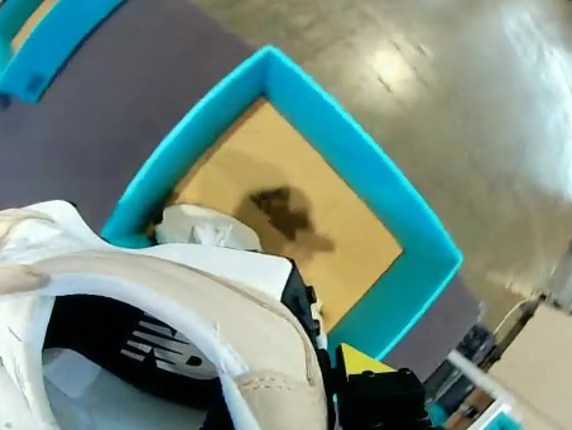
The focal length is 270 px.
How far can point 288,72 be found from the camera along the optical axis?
0.269 meters

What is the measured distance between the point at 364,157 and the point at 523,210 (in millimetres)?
2028

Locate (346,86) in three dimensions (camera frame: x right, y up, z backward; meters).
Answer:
(0.278, 0.645, -1.191)

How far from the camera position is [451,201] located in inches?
51.96

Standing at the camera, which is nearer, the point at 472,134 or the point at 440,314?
the point at 440,314

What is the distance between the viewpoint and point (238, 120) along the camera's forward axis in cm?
38.5

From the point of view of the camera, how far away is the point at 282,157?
39.8 cm

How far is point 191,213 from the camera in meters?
0.341

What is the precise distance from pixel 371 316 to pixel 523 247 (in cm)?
203.2

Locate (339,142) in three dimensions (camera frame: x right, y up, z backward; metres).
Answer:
(0.065, 0.093, -0.325)

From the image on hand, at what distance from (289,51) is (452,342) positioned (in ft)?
4.402

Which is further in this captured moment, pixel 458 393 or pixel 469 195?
pixel 469 195

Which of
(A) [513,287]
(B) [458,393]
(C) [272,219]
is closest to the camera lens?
(C) [272,219]

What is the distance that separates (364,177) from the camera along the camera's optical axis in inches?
13.83

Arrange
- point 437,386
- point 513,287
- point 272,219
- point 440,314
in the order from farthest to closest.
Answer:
point 513,287 → point 437,386 → point 440,314 → point 272,219

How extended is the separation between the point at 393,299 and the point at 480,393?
1153mm

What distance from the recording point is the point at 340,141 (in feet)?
1.046

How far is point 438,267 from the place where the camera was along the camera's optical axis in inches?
12.98

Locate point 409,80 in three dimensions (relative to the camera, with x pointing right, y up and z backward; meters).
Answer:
(0.649, 0.772, -1.228)

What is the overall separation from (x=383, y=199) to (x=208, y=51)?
371 mm

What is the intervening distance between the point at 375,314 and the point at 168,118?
1.479ft

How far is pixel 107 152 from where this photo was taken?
369mm

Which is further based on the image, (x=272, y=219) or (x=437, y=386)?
(x=437, y=386)
